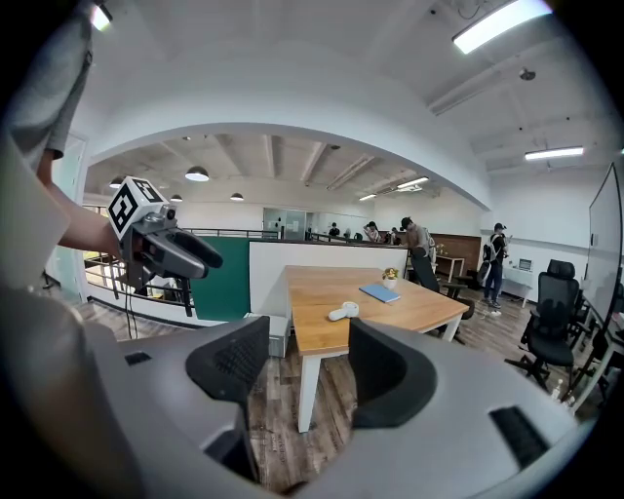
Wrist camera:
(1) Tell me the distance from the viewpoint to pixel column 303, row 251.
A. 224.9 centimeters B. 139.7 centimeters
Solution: B
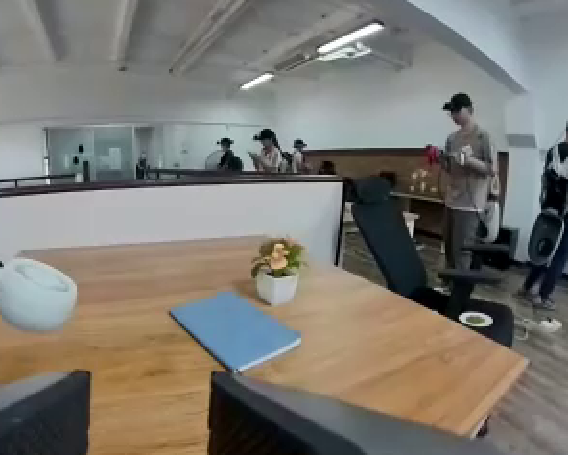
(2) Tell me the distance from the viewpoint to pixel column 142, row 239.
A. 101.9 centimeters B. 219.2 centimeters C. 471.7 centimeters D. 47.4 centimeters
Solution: A
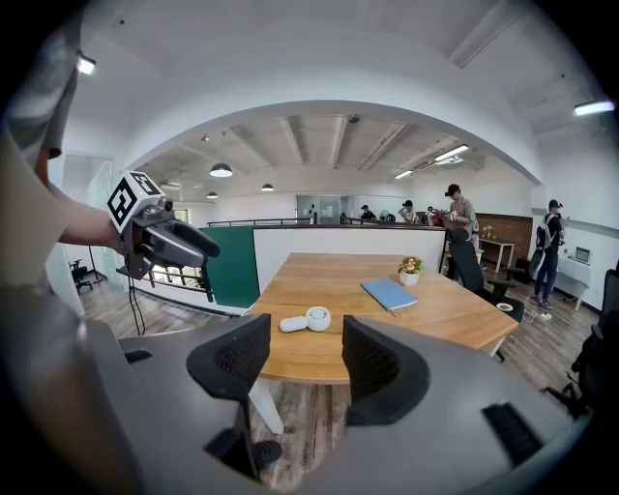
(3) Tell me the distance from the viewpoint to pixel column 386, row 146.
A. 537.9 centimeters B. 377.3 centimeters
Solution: B
